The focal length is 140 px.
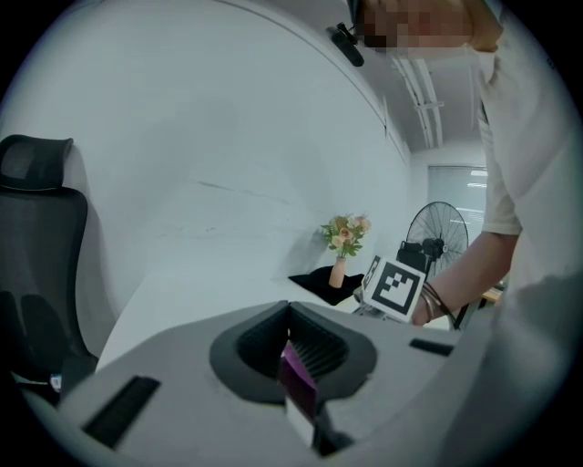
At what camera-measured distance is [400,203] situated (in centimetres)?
145.6

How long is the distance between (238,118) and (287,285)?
0.630 metres

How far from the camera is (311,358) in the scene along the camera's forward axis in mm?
72

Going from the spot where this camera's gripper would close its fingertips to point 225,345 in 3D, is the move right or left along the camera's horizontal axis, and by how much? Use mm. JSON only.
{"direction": "left", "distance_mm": 37}

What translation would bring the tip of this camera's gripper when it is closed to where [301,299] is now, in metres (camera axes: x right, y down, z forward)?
(0.025, 0.162, 0.311)

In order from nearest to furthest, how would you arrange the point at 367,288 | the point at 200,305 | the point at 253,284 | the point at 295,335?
the point at 295,335
the point at 367,288
the point at 200,305
the point at 253,284

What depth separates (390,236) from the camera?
1.339 meters

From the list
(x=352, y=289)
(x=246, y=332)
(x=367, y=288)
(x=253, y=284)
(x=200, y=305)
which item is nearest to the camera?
(x=246, y=332)

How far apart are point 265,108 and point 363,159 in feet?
2.383

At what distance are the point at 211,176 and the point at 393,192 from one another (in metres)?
1.643

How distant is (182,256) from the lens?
0.346m

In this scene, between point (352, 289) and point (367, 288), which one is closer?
point (367, 288)

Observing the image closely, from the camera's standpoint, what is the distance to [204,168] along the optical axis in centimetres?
34.5

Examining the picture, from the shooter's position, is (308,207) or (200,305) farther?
(308,207)

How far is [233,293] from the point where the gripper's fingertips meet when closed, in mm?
346

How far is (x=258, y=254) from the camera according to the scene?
0.490 m

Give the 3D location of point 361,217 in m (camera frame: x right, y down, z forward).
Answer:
(0.250, -0.058, 0.465)

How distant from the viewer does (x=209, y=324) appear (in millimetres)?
62

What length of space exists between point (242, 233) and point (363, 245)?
88.1cm

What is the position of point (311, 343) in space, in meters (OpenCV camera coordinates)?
(0.013, 0.070, 0.074)

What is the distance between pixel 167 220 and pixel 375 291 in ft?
1.615

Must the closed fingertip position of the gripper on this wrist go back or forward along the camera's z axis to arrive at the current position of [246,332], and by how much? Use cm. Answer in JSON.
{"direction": "back", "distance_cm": 5.0}

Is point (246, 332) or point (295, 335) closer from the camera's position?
point (246, 332)

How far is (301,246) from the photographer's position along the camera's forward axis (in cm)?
60.0

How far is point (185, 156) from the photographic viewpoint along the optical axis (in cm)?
30.6

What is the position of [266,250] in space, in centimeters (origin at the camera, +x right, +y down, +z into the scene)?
(-9.5, 6.3, 50.6)

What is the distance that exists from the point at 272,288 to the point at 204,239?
280 mm
